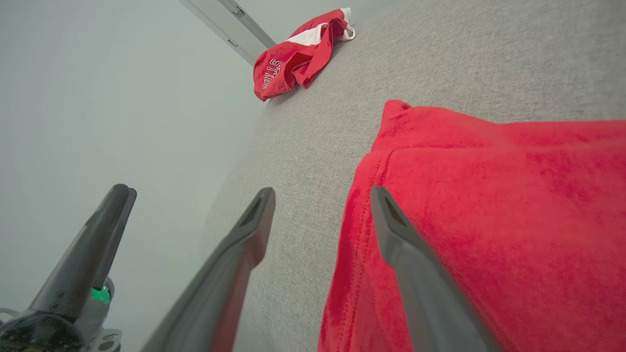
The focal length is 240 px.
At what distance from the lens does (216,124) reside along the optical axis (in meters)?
0.79

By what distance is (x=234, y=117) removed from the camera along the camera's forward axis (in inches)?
32.32

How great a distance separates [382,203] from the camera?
0.10 metres

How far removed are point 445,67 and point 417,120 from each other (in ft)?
0.22

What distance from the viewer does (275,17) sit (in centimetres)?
77.9

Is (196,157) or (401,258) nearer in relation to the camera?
(401,258)

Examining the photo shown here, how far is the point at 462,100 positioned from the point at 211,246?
37.0 cm

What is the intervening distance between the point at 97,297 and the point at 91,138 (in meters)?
0.65

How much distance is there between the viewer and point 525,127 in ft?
0.41

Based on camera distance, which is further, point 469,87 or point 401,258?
point 469,87

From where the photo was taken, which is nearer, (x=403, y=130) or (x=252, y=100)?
(x=403, y=130)

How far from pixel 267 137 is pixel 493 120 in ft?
1.05

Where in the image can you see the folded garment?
(488, 195)

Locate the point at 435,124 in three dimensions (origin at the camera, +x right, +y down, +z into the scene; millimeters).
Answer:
(82, -33, 157)

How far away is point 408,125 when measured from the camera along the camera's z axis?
170mm

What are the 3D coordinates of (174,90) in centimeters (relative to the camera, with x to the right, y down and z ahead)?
(-41.9, -26.1, 72.2)

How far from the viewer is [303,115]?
0.34 metres

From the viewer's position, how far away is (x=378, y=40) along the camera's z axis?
0.29 m
